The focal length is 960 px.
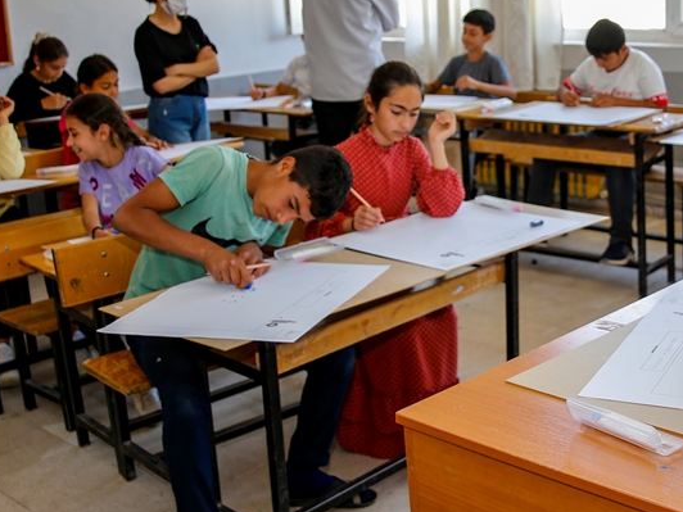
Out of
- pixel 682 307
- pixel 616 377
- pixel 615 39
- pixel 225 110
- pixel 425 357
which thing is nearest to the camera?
pixel 616 377

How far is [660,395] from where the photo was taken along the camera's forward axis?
143cm

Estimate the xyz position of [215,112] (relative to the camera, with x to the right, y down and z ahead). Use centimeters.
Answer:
(-91, -106, 732)

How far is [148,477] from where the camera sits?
2.96 m

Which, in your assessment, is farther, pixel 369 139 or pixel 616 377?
pixel 369 139

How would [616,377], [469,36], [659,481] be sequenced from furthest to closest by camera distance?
[469,36] > [616,377] > [659,481]

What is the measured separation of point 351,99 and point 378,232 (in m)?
2.07

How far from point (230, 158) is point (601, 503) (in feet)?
4.84

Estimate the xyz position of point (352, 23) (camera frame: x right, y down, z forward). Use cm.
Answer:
(6, -108, 452)

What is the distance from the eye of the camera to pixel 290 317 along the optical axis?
2059 mm

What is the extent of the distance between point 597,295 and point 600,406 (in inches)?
115

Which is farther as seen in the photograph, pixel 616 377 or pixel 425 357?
pixel 425 357

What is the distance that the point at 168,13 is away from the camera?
486cm

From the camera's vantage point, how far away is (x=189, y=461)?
7.38 ft

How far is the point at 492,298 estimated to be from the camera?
434cm

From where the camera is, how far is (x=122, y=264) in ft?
9.32

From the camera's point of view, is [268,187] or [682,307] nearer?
[682,307]

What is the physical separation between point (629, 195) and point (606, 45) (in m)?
0.77

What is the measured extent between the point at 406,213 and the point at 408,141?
23cm

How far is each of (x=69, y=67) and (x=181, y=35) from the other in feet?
5.69

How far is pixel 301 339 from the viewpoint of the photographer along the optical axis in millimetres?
2120

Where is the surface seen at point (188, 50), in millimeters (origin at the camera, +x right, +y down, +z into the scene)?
(-738, -1012, 4899)

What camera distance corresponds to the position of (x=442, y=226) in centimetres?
273
